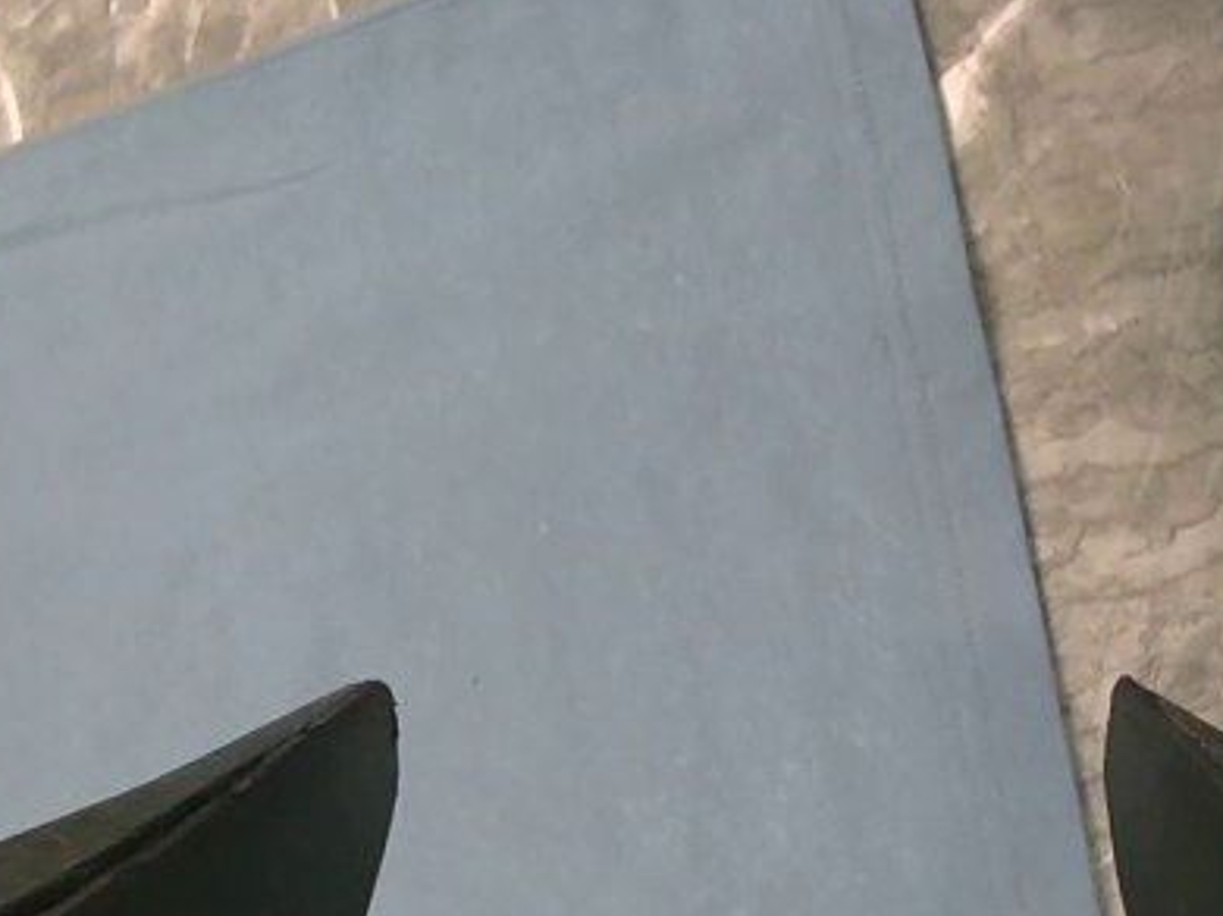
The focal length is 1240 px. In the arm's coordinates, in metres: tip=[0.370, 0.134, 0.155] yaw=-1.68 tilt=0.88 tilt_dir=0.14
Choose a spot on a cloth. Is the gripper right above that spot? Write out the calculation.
Cloth: pixel (500, 349)
Going straight down, the gripper lands at: (946, 628)
Gap right in the picture: about -0.112 m
Gap up in the picture: about 0.068 m
Picture right, in the arm's axes = (cos(yaw), sin(yaw)) = (cos(-1.68), sin(-1.68)) = (-0.109, -0.994)
Picture up, in the arm's axes = (-sin(yaw), cos(yaw)) = (0.994, -0.109)
Move = gap right * picture right + gap up * picture up = -0.112 * (-0.109, -0.994) + 0.068 * (0.994, -0.109) = (0.080, 0.104) m
New position = tip + move = (0.370, 0.134) + (0.080, 0.104) = (0.450, 0.238) m
Length of the move = sqrt(0.080^2 + 0.104^2) = 0.131 m
Lined up (within 0.02 m)? 0.131 >= 0.02, so no
